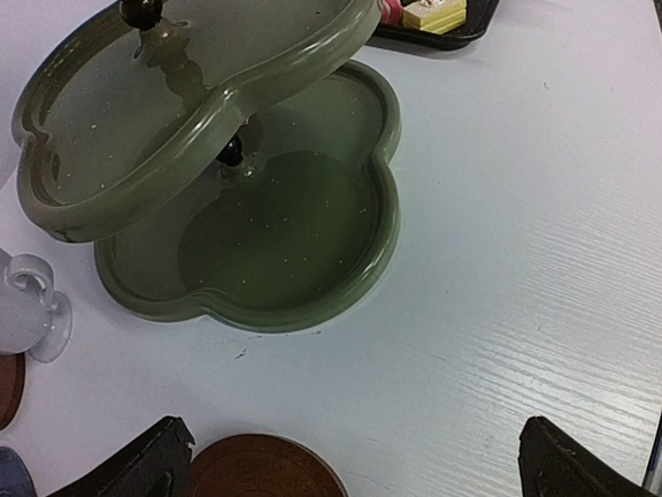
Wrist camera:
Query: How deep is the brown coaster located at (264, 480) relative to the fingertips, in the gripper's pointing direction?
[A] 3 cm
[B] 6 cm
[C] 26 cm
[D] 12 cm
Result: B
Query: In the wrist camera image, what side-to-side and up-down translation aligns the tool tip with the brown coaster located at (264, 480)?
[A] right 5 cm, then up 12 cm
[B] left 5 cm, then up 12 cm
[C] right 5 cm, then down 12 cm
[D] left 5 cm, then down 12 cm
Result: D
Query: Based on the wrist camera, what up or down move of the end effector aligns it with the yellow cake located at (435, 16)?
[A] up 14 cm
[B] down 14 cm
Result: A
Query: How far would my fingertips travel in a straight line to get to the white mug located at (35, 312)?
[A] 9 cm
[B] 27 cm
[C] 16 cm
[D] 48 cm
Result: B
Query: Relative to where the hand is now, is the yellow cake located at (435, 16) left or right?
[A] right
[B] left
Result: A
Query: how far forward must the claw go to be level with the yellow cake located at (435, 16)
[A] 33 cm
[B] 51 cm
Result: A
